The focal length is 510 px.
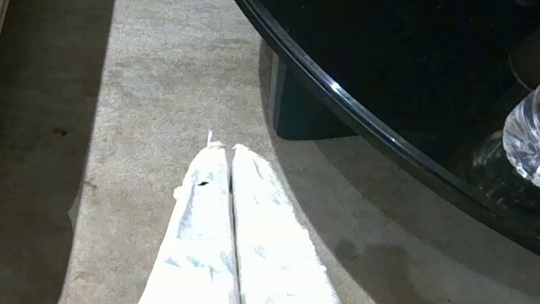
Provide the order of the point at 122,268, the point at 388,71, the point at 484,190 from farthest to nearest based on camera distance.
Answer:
the point at 122,268 > the point at 388,71 > the point at 484,190

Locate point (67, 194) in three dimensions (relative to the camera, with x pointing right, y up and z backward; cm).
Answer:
(-30.3, -6.3, -71.3)

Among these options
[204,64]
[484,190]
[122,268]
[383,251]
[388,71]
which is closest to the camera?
[484,190]

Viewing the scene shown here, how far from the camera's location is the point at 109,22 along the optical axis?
888 mm

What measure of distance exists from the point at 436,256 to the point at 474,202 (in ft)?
1.603

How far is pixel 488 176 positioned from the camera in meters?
0.334

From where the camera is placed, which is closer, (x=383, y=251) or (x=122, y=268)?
(x=122, y=268)

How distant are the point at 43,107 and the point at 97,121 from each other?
9.3 centimetres

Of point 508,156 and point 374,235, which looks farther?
point 374,235

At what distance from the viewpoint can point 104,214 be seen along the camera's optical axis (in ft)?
2.331

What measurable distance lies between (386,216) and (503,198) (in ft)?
1.566

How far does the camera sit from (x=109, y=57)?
2.793 feet

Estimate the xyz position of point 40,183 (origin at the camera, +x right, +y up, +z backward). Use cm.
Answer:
(-34.7, -4.7, -71.2)

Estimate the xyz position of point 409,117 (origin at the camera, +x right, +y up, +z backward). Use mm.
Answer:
(86, 21, -345)

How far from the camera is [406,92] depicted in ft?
1.166

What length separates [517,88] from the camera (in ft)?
1.252

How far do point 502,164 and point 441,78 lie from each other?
0.069 m

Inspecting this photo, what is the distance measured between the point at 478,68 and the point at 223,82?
53.9cm

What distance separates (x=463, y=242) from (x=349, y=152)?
0.213 metres

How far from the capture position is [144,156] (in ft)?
2.527

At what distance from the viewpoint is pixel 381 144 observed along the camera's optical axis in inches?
13.43

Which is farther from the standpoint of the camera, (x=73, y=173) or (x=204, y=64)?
(x=204, y=64)

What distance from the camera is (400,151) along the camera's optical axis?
0.334 metres
